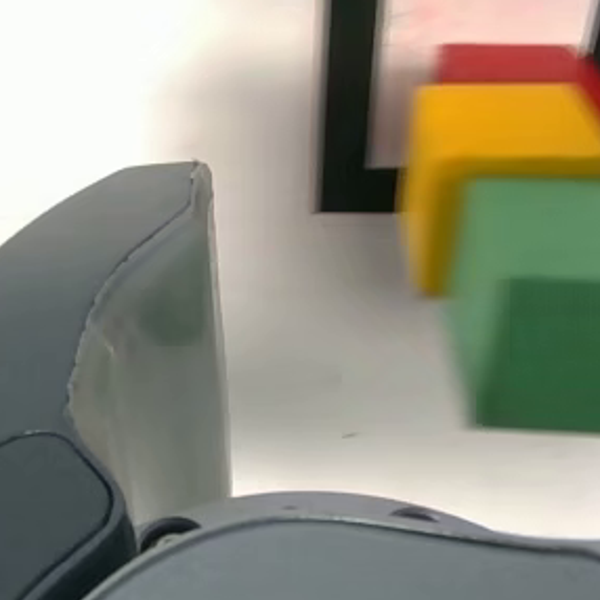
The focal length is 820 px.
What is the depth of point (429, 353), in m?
0.31
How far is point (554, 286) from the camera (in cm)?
14.8
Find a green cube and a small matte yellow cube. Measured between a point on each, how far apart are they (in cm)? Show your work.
Green cube: at (582, 288), depth ≈ 14.8 cm
Small matte yellow cube: at (475, 131), depth ≈ 19.0 cm
Gap in the image plane ≈ 3.5 cm
Depth gap = 19.0 - 14.8 = 4.2 cm
Total distance = √(gap in the image plane² + depth gap²) = √(3.5² + 4.2²) = 5.5 cm
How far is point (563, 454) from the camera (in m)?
0.34
